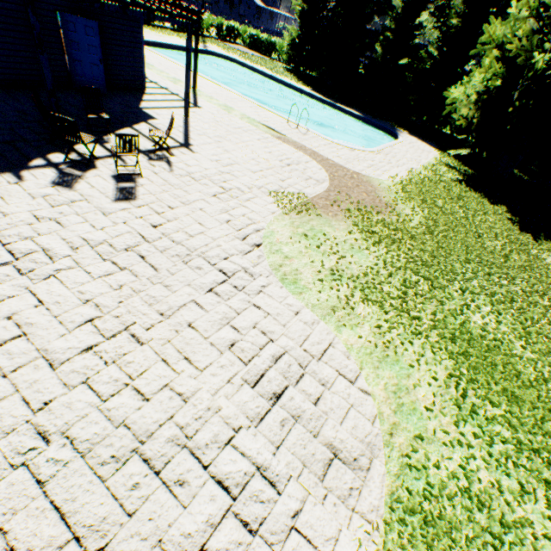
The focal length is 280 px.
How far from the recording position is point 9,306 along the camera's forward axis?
4039 millimetres

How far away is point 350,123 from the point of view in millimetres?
22844

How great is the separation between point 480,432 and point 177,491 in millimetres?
4764

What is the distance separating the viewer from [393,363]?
5.14 meters

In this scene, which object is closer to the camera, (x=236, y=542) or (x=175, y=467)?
(x=236, y=542)

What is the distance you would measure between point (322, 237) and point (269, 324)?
11.6 ft

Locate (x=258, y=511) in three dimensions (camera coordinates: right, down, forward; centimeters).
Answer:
(-19, 268, 312)

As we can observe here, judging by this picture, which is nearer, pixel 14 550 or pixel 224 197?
pixel 14 550

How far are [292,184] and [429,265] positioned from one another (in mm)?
5069

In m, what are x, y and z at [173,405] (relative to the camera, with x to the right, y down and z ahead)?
(-1.36, 1.73, 3.66)

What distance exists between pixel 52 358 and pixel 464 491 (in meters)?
5.92

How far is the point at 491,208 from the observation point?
13.4 metres

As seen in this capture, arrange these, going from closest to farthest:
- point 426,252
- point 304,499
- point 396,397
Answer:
point 304,499
point 396,397
point 426,252

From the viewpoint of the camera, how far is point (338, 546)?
3.09 metres

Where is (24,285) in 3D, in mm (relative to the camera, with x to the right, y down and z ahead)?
(-3946, 156, 4332)

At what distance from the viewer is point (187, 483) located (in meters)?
3.13

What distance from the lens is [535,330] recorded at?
7.06 m

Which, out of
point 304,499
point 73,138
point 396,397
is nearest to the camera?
point 304,499

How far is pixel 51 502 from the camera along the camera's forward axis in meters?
2.76

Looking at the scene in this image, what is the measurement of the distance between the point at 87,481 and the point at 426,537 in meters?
3.98

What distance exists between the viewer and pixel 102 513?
2795 millimetres

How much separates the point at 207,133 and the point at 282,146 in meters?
3.25

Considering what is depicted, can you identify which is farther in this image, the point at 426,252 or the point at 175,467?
the point at 426,252
